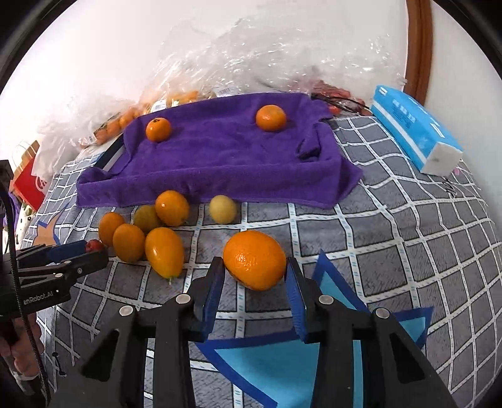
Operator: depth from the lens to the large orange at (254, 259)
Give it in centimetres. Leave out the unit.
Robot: 10.1
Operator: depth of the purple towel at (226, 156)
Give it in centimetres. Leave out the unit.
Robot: 22.2
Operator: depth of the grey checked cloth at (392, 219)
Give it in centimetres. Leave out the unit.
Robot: 13.6
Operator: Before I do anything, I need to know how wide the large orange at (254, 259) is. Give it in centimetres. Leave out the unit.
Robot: 3.8
